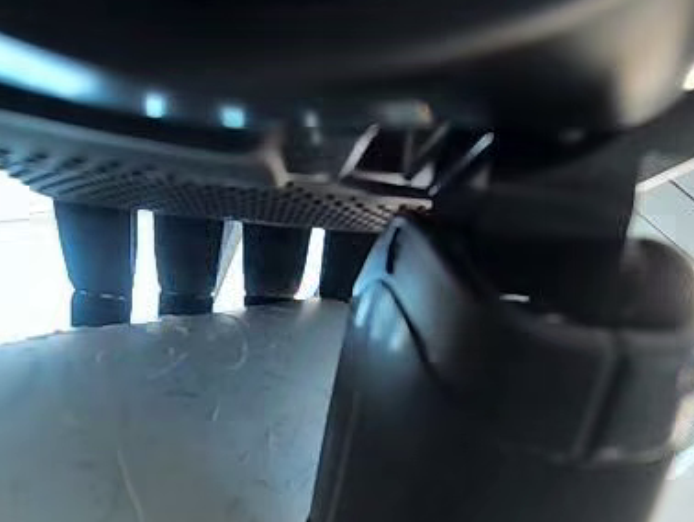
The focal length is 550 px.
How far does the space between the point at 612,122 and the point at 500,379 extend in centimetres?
2.6

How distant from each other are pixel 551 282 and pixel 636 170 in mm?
14

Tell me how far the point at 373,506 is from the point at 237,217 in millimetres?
55

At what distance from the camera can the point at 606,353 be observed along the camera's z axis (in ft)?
0.163

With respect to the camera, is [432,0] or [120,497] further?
[120,497]

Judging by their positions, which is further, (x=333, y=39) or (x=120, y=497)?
(x=120, y=497)

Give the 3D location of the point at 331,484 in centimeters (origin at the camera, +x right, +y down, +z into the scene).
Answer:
(-0.2, 2.9, 6.8)

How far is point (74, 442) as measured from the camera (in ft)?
0.266

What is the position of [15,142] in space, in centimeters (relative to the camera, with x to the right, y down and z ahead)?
(-3.7, -1.3, 6.1)

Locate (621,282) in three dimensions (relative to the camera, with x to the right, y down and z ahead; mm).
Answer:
(26, 2, 55)

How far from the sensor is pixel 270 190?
0.071 meters

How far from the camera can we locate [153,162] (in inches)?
2.51

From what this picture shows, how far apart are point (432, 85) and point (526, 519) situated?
0.042 metres

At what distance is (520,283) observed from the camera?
5.4 centimetres

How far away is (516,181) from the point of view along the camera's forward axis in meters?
0.057

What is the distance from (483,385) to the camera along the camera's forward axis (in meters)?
0.053

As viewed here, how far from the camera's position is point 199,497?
0.283ft

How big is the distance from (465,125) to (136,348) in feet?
0.227

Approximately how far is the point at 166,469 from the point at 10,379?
0.095ft

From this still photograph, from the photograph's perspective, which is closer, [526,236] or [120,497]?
[526,236]

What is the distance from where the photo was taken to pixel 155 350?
98 millimetres
